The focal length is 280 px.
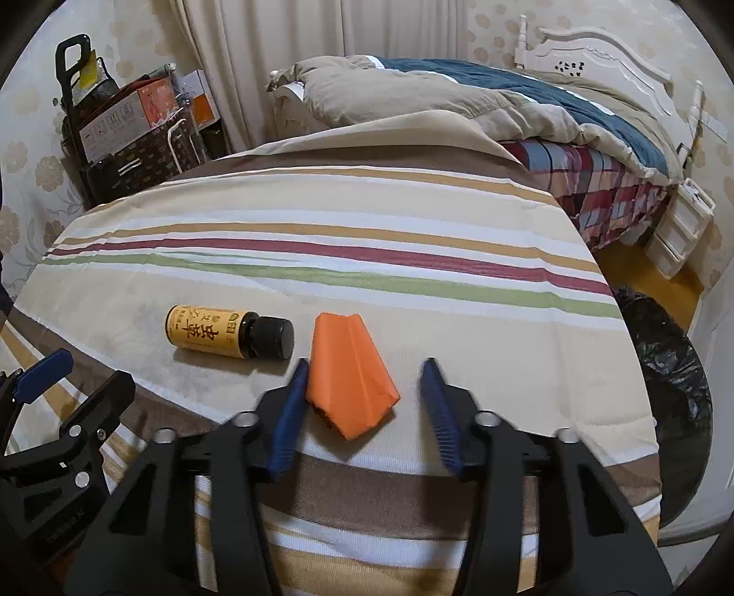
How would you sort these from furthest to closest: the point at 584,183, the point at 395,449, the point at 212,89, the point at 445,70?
the point at 212,89 > the point at 445,70 > the point at 584,183 > the point at 395,449

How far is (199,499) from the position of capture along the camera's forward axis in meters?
0.08

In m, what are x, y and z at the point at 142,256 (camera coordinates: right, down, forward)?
(-0.201, -0.035, 0.191)

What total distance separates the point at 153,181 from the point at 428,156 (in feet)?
3.30

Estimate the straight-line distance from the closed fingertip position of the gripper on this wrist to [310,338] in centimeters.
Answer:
3.4

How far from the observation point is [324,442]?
10.4cm

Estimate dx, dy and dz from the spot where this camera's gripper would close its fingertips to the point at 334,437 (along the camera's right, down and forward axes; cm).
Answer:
(-1.5, 2.2, -2.4)

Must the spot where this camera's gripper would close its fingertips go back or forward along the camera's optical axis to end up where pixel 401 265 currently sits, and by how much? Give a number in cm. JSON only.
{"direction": "forward", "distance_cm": 3.6}

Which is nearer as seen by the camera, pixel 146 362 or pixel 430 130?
pixel 146 362

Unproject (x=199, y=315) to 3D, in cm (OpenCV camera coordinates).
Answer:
(-8.3, 0.9, 12.1)

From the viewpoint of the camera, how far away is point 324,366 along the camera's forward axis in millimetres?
105

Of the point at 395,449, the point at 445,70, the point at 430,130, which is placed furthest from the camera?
the point at 445,70

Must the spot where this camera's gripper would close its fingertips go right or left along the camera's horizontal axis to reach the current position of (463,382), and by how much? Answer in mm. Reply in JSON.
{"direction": "right", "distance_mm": 41}

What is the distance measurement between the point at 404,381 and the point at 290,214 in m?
0.15

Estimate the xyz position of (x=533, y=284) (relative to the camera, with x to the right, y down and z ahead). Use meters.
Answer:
(0.100, -0.007, 0.150)

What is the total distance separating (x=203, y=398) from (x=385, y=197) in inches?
7.28

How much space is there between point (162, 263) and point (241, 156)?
17.8 cm

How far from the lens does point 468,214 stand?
0.640 feet

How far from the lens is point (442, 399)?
90 millimetres

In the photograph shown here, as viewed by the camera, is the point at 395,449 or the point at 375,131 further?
the point at 375,131

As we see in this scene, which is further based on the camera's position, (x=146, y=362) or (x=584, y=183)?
(x=584, y=183)

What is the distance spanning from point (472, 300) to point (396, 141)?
18.6cm

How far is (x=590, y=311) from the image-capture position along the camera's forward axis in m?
0.14

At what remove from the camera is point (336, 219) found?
0.20 meters

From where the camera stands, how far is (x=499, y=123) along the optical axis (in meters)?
0.31

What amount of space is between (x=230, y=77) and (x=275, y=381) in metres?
1.85

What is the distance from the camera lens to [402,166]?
0.24 meters
